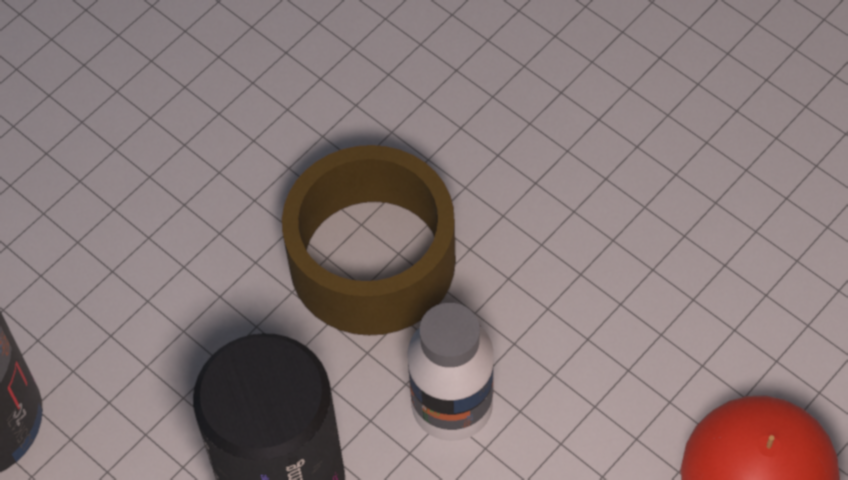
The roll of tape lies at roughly 1087 mm from the camera.
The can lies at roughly 910 mm from the camera.
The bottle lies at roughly 970 mm from the camera.
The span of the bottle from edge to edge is 43 mm.
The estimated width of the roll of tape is 92 mm.
